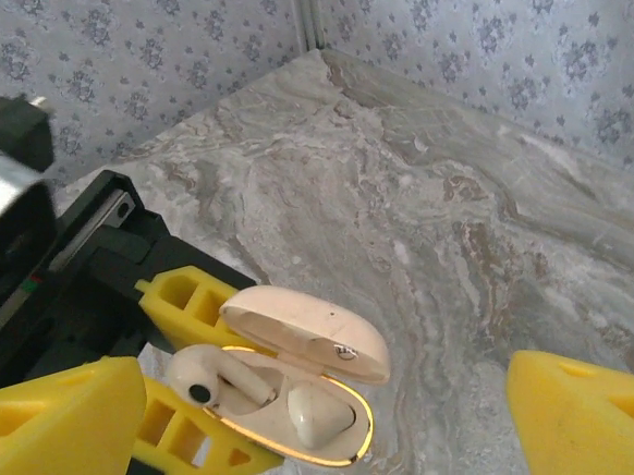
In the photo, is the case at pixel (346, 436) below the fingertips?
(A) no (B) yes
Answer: B
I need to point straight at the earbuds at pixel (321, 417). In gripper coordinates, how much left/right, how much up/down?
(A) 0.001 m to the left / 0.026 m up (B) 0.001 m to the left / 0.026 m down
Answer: B
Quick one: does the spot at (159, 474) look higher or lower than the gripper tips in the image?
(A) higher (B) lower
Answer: B
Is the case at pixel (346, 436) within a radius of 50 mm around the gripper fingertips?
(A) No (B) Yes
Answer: B
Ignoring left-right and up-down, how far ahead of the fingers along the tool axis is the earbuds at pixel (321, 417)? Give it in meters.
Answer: 0.010 m
